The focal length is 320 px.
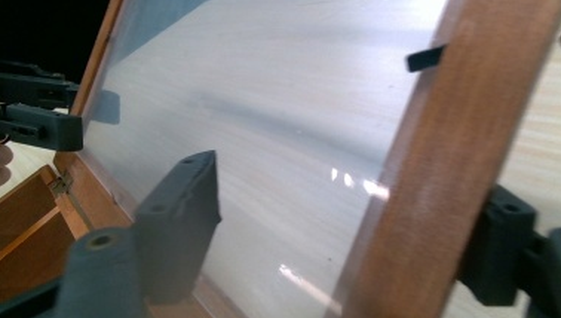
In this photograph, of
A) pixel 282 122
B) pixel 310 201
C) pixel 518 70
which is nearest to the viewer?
pixel 518 70

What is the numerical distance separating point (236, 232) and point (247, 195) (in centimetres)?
2.8

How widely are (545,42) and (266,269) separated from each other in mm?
149

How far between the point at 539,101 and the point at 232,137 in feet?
0.685

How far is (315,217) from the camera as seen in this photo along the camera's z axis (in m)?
0.184

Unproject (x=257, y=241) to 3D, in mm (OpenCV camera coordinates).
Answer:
(-13, 47, 187)

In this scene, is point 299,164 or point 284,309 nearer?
point 284,309

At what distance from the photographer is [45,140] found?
0.199 meters

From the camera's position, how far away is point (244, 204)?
21.1 cm

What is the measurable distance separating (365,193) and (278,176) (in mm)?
61

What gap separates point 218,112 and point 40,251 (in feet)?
0.548

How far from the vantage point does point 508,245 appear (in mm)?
68

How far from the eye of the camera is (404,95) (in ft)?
0.742

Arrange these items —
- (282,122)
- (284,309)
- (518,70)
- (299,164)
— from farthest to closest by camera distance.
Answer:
(282,122), (299,164), (284,309), (518,70)

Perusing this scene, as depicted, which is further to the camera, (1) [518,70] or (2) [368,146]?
(2) [368,146]

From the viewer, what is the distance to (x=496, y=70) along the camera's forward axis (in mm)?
72

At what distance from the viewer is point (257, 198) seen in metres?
0.210

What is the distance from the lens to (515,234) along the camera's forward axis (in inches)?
2.69

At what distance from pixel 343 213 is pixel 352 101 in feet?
0.322

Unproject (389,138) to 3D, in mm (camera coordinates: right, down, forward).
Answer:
(70, -13, 204)

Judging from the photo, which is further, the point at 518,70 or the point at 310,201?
the point at 310,201

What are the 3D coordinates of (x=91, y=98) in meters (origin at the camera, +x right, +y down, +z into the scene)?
(-0.144, -0.046, 0.247)

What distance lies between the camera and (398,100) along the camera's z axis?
0.740ft
